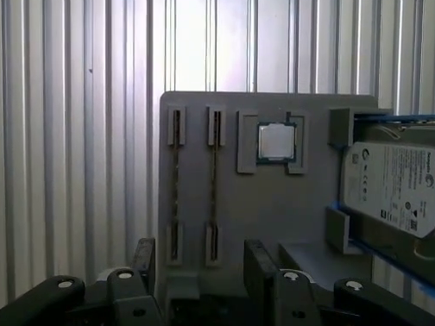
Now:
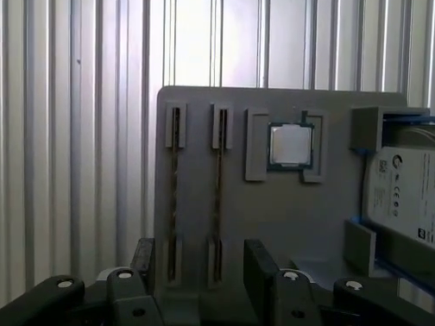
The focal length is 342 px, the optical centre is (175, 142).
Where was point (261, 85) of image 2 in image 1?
[250, 89]
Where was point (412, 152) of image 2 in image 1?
[376, 146]
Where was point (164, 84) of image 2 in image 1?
[166, 89]
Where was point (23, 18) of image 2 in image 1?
[42, 33]
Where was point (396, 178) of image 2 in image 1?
[365, 168]
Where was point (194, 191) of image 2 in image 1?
[193, 182]
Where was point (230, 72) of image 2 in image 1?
[224, 77]
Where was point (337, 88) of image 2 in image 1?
[317, 90]
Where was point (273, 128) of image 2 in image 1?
[261, 127]
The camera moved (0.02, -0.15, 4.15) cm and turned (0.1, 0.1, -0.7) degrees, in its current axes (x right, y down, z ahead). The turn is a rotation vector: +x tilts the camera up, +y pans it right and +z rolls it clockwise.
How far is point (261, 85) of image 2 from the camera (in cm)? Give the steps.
Same point in image 1: (250, 89)
Lens distortion: small
Without the rotation = (250, 89) rotated by (-0.1, -0.1, 0.7) degrees = (250, 91)
Shift in x = 250 - 261 = -11 px
Pixels from centre = 250 - 175 = 75 px
Depth = (focal length · move right - pixels from centre · move ahead) / shift = (342 · 0.02 - 75 · 4.15) / (-11) = (6.84 - 311.25) / (-11) = -304.41 / (-11) = 27.7 cm
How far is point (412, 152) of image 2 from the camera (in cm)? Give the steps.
Same point in image 1: (376, 146)
Lens distortion: small
Without the rotation = (376, 146) rotated by (-0.1, -0.1, 0.7) degrees = (375, 149)
Shift in x = 375 - 412 = -37 px
Pixels from centre = 375 - 175 = 200 px
Depth = (focal length · move right - pixels from centre · move ahead) / shift = (342 · 0.02 - 200 · 4.15) / (-37) = (6.84 - 830) / (-37) = -823.16 / (-37) = 22.2 cm
